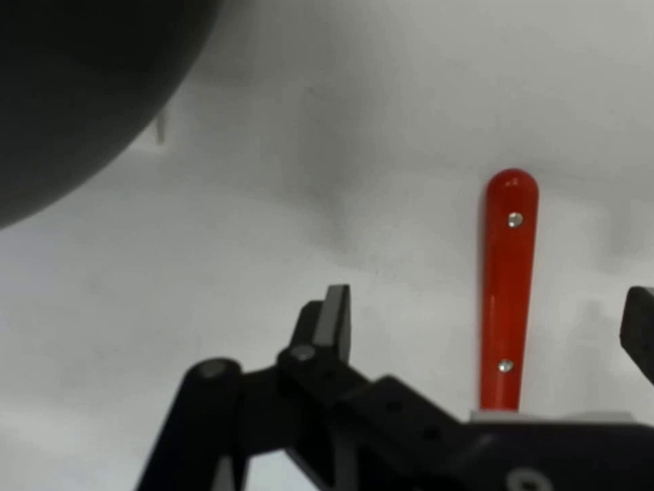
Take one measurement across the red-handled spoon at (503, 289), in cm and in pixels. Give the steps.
True size ≈ 1.7 cm
Edge pixels: (480, 288), (530, 291)
Apparent size = √((530 − 480)² + (291 − 288)²) = 50 px
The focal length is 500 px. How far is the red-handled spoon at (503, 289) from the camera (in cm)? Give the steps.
Depth = focal length × true size ÷ apparent size = 500 × 1.7 ÷ 50 = 17.0 cm
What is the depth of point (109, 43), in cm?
10.4
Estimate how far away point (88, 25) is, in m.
0.099
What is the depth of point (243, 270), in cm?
18.4
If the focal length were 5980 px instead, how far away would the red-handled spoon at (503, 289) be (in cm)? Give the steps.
Depth = focal length × true size ÷ apparent size = 5980 × 1.7 ÷ 50 = 203.3 cm
